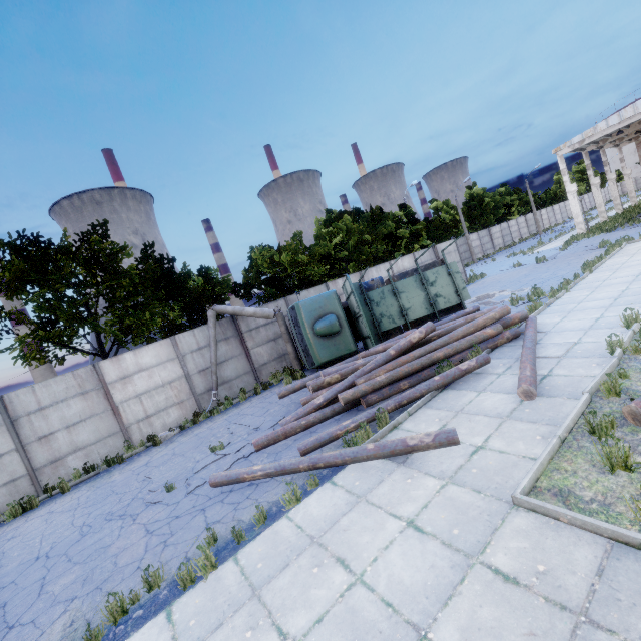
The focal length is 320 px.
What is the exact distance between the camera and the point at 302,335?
47.1 feet

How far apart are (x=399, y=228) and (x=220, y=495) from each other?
25275mm

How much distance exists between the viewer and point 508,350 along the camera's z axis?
9422mm

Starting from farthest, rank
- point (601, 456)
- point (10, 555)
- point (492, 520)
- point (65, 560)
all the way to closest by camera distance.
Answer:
point (10, 555) > point (65, 560) > point (601, 456) > point (492, 520)

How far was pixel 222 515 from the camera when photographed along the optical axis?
6.27 meters

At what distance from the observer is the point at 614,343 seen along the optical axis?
23.1ft

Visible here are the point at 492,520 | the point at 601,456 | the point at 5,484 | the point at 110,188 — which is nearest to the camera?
the point at 492,520

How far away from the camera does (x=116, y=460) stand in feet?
38.0

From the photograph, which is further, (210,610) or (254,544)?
(254,544)

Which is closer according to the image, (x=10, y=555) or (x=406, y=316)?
(x=10, y=555)

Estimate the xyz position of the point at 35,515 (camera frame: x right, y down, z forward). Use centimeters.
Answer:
(-854, 584, 961)

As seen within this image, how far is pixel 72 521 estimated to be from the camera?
27.3 feet

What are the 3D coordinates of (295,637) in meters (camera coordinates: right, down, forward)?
(-0.27, 3.49, 3.53)

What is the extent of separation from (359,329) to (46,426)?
1254 cm

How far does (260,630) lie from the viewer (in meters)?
3.75

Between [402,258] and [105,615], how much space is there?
2184 cm

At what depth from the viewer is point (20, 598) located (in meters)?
5.91

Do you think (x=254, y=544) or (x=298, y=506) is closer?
(x=254, y=544)

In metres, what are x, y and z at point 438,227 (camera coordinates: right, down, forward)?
(15.41, -12.13, 41.97)

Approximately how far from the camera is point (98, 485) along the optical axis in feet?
33.6

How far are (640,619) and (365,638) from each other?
2.43m

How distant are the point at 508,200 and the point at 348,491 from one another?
6250 centimetres

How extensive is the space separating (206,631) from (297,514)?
1.93m
